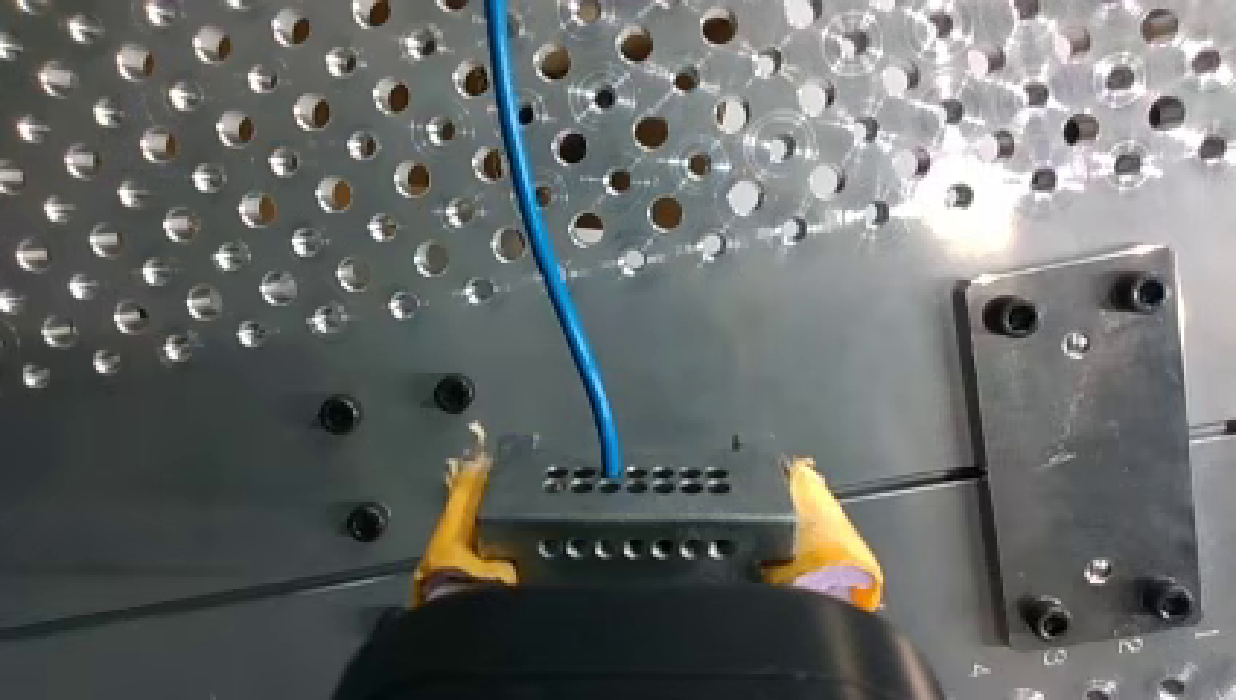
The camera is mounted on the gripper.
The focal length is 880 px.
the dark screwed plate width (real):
2.0 inches
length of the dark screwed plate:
4.0 inches
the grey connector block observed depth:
4.2 inches
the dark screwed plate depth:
8.7 inches
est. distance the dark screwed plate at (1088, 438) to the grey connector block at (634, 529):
6.4 inches
